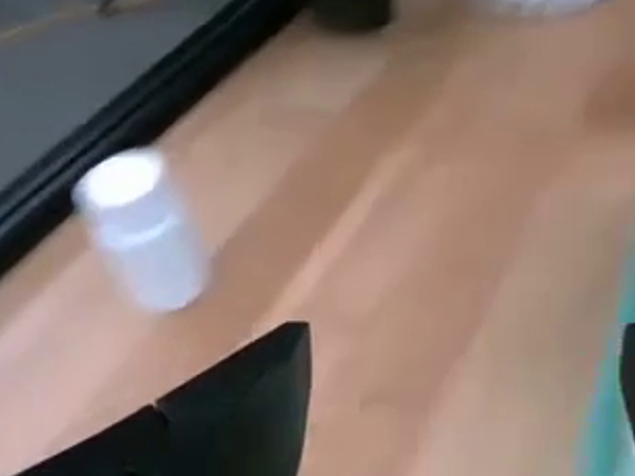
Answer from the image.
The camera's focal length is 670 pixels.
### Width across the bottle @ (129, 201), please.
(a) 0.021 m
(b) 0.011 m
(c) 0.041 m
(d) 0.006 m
c

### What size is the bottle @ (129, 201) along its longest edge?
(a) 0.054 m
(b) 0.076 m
b

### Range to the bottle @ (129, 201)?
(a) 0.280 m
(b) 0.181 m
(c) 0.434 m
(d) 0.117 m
a

